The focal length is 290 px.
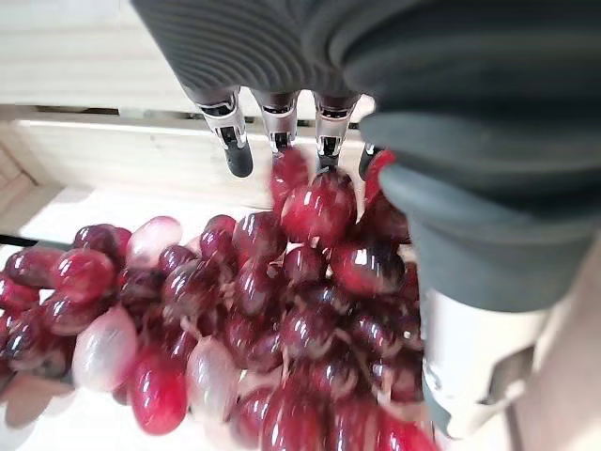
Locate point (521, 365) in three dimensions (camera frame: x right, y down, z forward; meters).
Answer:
(0.048, 0.027, 0.066)

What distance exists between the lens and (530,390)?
0.12 metres

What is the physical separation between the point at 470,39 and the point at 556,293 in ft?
0.15

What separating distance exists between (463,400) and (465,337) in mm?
21

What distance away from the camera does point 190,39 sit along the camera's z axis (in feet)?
0.22

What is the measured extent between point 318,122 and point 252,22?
85mm

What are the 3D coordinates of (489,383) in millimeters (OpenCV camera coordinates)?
(42, 32, 68)

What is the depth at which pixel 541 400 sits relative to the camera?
0.12m

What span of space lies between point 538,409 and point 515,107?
0.436 ft

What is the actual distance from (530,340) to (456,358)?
1.5 cm

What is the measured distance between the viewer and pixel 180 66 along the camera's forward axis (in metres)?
0.08

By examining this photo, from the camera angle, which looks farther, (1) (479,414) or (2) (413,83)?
(1) (479,414)

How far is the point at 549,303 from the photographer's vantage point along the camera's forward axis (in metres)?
0.06

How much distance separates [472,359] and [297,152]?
119 mm

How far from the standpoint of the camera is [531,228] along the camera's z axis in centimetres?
4.5

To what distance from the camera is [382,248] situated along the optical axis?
10.0 centimetres

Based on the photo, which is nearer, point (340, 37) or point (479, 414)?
point (340, 37)

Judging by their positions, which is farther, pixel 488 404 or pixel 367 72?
pixel 488 404

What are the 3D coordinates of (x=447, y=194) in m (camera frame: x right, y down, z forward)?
(0.024, -0.009, 0.050)

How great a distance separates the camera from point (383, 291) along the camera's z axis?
105mm

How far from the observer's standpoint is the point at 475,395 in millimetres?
71
